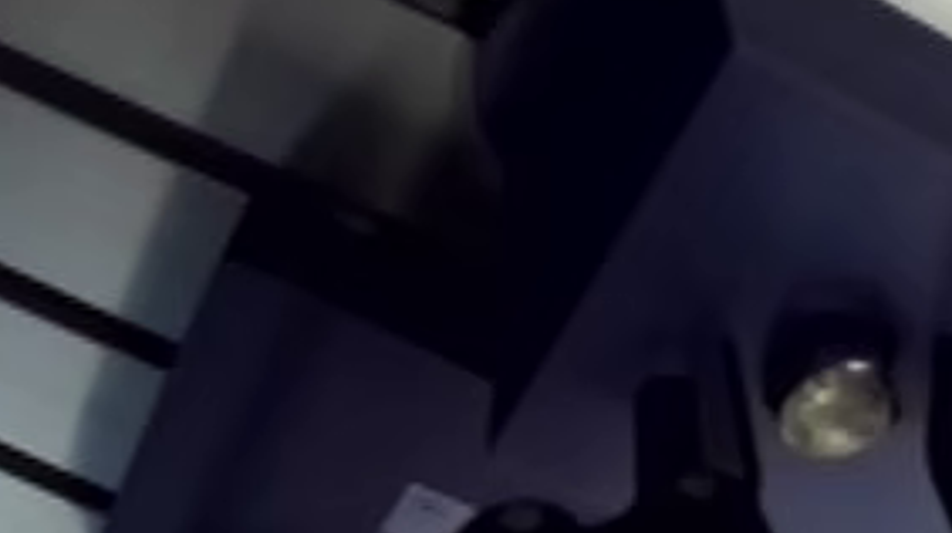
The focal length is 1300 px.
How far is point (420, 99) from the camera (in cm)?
24.0
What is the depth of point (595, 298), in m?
0.180
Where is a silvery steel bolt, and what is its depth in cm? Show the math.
Location: (835, 399)
Opposite edges: (781, 408), (892, 408)
Span in the image = 892 - 781 = 111 px
Physical span ≈ 1.6 cm
Distance from the camera = focal length * physical span / span in the image = 1300 * 1.6 / 111 = 18.7 cm
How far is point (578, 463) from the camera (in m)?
0.194
